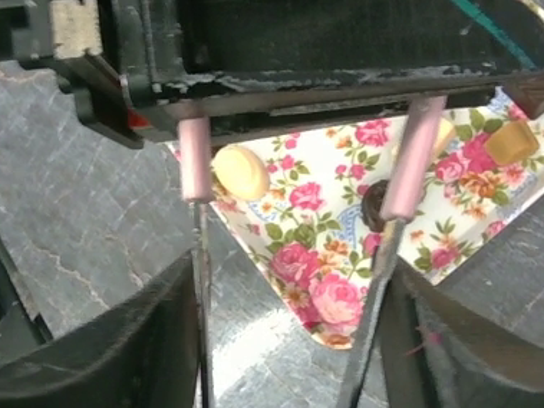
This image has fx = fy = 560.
true distance the spot at pixel (32, 28) to the spot at pixel (129, 230): 28.1 cm
sensor-to-spot at pixel (32, 28) distance: 8.7 cm
more distant of the spot at pixel (7, 204) / the spot at pixel (379, 190): the spot at pixel (7, 204)
range to the spot at pixel (96, 161): 38.2 cm
larger camera distance the spot at pixel (394, 16) or the spot at pixel (129, 230): the spot at pixel (129, 230)
spatial distance the spot at pixel (379, 190) to the spot at pixel (96, 161): 19.3 cm
Euclidean the spot at pixel (452, 98)–the spot at pixel (7, 204): 34.3 cm
